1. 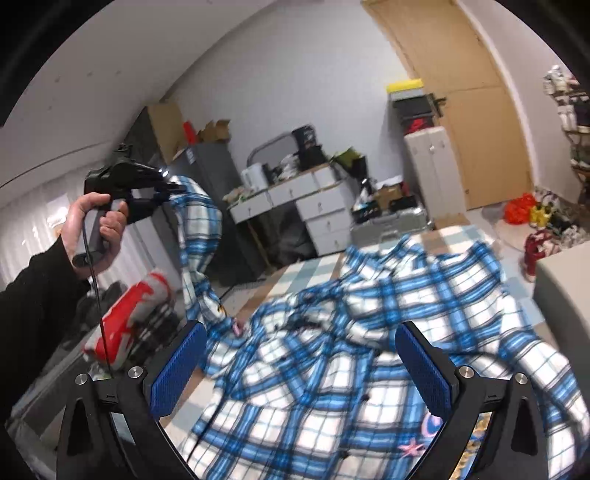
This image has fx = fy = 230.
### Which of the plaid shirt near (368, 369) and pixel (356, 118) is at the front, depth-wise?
plaid shirt near (368, 369)

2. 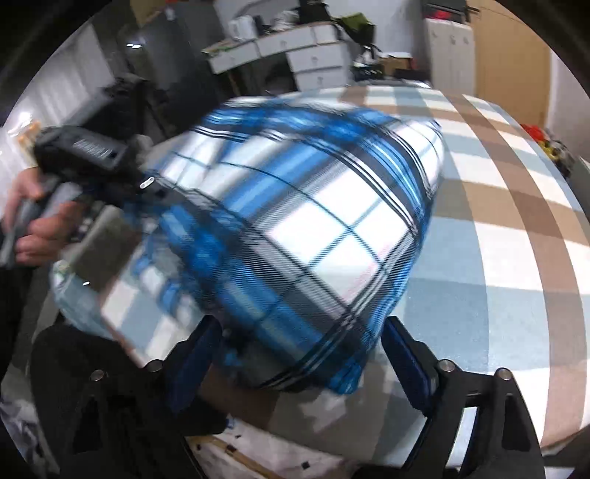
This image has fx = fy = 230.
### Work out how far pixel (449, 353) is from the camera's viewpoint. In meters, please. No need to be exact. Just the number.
0.1

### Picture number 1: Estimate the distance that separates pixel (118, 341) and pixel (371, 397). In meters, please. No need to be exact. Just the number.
0.5

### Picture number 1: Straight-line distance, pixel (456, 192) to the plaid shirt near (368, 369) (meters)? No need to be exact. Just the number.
1.3

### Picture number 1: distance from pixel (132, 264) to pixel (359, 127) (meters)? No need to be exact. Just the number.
3.0

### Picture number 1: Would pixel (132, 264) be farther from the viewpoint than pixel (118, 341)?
Yep.

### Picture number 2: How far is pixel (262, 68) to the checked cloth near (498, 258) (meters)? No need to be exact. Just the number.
1.9

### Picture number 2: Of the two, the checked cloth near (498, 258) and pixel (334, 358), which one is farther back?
checked cloth near (498, 258)

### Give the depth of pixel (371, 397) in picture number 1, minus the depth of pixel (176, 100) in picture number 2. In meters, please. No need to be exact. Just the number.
-1.1

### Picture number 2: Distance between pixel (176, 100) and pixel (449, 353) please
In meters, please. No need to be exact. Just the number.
2.2

